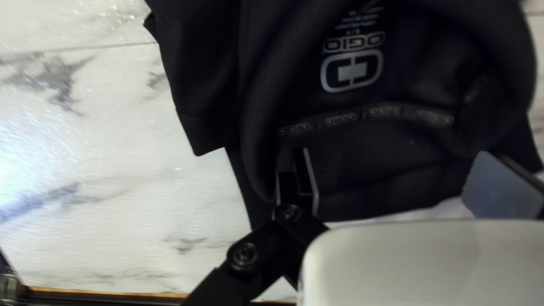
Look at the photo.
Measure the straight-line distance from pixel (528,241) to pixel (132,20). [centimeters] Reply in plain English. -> The 3D distance between pixel (528,241) and pixel (132,20) comes to 24.8 cm.
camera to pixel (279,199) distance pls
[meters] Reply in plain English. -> From where the picture was taken, pixel (279,199) is about 0.120 m away.
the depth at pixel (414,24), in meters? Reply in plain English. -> The distance between the lens and pixel (414,24) is 0.167 m.
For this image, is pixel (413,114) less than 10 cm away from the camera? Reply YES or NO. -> NO.
